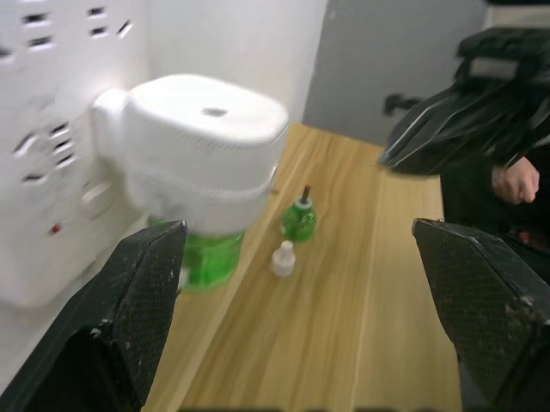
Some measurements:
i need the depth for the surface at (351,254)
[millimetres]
388
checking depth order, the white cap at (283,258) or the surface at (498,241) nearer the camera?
surface at (498,241)
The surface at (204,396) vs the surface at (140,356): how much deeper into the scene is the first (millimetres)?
191
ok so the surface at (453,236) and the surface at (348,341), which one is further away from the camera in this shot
surface at (348,341)
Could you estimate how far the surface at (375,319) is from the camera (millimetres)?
328
